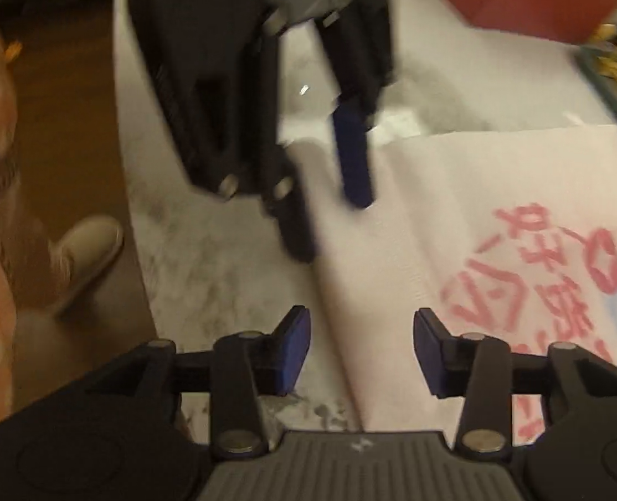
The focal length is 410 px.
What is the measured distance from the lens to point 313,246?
18.1cm

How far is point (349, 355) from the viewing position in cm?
19.3

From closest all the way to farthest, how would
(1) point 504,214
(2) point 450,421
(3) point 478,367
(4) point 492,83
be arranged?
(3) point 478,367 < (2) point 450,421 < (1) point 504,214 < (4) point 492,83

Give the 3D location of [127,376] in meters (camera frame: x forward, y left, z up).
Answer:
(0.082, 0.040, -0.028)

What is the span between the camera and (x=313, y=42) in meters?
0.292

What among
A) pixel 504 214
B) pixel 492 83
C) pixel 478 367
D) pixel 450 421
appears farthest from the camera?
pixel 492 83

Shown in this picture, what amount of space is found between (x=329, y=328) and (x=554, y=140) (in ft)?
0.879

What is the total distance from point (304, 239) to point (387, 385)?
83 mm

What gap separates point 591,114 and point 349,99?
392 mm

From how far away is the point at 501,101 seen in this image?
0.335 m

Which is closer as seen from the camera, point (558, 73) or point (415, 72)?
point (415, 72)

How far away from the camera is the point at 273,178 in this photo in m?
0.147

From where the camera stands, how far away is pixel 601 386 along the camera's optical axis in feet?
0.223

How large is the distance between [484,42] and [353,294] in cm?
34.0

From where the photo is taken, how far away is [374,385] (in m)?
0.190

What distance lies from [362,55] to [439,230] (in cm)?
12.1

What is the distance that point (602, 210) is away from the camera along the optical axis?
0.968ft

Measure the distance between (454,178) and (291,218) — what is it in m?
0.143

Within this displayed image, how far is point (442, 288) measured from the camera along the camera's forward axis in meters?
0.223

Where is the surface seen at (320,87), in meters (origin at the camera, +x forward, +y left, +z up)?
(0.274, -0.006, 0.114)

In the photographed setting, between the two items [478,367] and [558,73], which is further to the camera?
[558,73]

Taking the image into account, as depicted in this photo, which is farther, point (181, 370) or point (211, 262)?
point (211, 262)

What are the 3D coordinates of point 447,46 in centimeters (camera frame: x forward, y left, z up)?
(34.6, -13.0, 19.6)
